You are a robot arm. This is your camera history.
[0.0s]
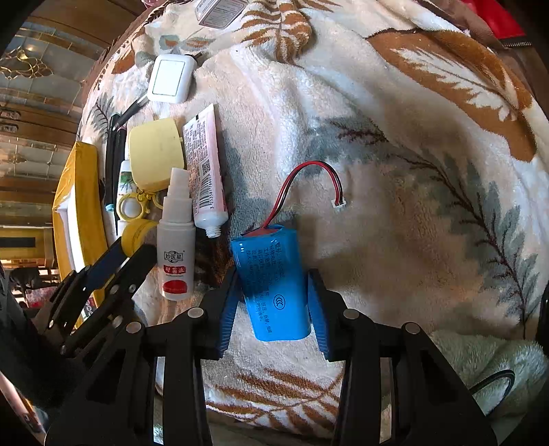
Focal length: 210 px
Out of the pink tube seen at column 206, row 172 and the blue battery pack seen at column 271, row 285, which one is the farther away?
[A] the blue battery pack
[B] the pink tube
B
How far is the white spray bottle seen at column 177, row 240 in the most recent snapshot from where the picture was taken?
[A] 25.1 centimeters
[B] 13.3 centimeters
B
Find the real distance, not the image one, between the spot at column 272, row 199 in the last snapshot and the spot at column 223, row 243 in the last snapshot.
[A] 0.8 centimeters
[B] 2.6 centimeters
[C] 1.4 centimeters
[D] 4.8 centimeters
D
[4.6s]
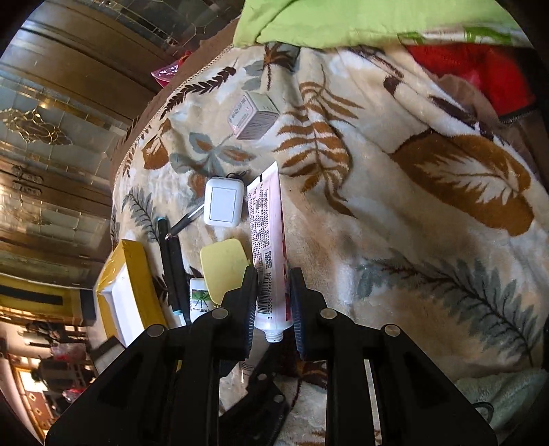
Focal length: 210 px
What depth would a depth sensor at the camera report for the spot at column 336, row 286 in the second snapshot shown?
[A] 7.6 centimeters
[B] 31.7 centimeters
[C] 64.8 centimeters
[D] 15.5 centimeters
D
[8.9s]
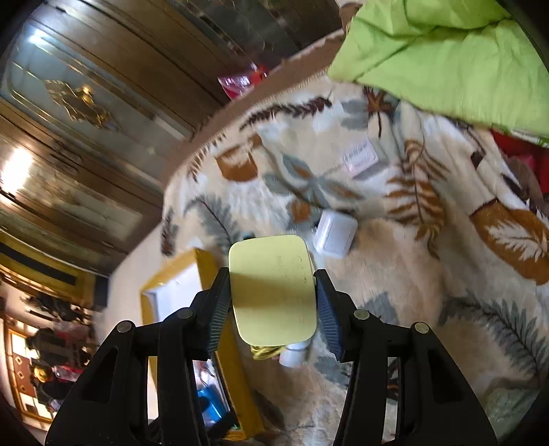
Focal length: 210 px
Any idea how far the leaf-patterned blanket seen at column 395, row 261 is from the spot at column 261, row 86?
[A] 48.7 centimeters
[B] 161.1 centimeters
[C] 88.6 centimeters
A
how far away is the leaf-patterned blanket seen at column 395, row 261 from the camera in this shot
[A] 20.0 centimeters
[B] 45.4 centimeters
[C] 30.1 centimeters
A
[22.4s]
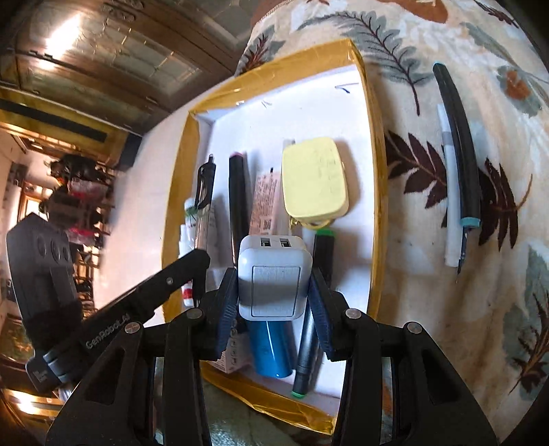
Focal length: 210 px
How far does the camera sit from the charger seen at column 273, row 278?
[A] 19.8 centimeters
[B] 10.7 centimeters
B
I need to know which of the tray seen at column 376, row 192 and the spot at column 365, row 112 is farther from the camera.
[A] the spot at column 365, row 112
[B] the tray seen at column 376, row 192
A
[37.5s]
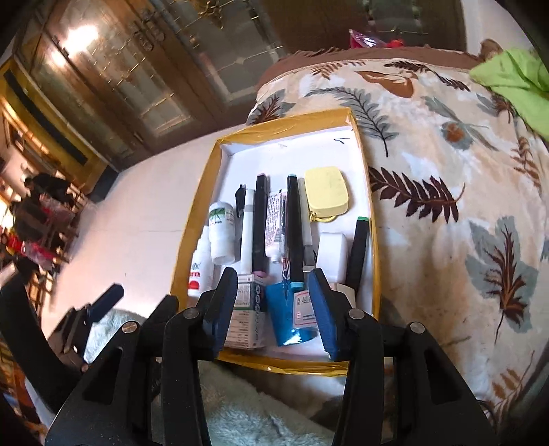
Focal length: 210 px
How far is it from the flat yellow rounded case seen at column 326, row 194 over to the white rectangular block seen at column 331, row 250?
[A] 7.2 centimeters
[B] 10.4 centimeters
A
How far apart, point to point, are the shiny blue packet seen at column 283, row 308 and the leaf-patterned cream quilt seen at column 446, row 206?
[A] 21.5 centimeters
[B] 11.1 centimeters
A
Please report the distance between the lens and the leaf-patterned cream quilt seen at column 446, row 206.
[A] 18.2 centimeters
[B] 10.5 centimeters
A
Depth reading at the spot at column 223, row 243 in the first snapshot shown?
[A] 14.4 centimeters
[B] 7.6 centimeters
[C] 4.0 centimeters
A
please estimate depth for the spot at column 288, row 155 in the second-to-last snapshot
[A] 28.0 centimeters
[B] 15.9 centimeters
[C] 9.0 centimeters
B
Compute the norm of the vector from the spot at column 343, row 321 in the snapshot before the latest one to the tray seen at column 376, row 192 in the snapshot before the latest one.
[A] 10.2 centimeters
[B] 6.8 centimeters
B
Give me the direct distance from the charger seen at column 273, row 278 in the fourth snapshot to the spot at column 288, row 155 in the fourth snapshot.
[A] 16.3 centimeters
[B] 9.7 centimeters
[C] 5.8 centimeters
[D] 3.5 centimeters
B
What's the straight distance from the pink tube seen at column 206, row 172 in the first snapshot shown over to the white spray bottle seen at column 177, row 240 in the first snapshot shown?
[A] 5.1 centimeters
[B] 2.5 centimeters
A
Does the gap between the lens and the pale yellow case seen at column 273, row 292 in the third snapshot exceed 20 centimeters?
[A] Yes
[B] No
B
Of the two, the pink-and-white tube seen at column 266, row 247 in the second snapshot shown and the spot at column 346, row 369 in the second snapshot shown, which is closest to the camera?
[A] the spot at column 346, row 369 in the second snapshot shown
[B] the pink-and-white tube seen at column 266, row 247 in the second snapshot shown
A
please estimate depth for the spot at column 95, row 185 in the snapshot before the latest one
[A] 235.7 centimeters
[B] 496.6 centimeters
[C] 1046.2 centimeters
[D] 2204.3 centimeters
A
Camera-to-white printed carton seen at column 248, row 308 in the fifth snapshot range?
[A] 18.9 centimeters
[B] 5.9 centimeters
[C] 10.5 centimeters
A
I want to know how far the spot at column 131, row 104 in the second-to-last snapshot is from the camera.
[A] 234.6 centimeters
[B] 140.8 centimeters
B
